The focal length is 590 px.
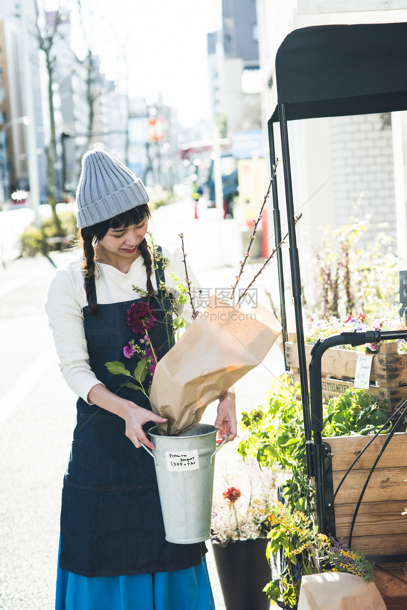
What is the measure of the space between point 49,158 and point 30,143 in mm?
2570

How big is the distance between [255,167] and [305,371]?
12.3 meters

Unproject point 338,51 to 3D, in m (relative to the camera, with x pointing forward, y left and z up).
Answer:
(1.71, -0.39, 0.73)

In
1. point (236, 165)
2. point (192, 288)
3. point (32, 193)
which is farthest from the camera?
point (236, 165)

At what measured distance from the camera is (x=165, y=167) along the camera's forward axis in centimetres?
7662

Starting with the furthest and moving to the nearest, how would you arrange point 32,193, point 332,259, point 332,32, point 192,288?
point 32,193 > point 332,259 > point 192,288 > point 332,32

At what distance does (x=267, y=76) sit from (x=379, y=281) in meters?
2.81

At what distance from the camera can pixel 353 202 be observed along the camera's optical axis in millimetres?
7766

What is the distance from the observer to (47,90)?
67.2 feet

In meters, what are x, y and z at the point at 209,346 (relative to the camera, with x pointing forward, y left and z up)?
(1.67, -0.02, -0.12)

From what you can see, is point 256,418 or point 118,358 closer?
point 118,358

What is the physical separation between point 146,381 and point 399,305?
1.45 metres

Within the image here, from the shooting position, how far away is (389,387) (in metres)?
2.21

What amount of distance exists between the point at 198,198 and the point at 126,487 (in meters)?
27.1

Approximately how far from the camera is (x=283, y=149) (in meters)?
1.81

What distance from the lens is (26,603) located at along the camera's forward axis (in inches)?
113

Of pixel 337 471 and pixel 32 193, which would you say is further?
pixel 32 193

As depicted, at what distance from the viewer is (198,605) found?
205 cm

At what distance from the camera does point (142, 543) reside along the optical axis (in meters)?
2.01

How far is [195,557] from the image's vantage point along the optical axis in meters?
2.04

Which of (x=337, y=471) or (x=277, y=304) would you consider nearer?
(x=337, y=471)

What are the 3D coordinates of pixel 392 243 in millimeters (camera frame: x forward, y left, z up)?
(7402, -2357, 773)

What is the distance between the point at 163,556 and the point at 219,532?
49cm
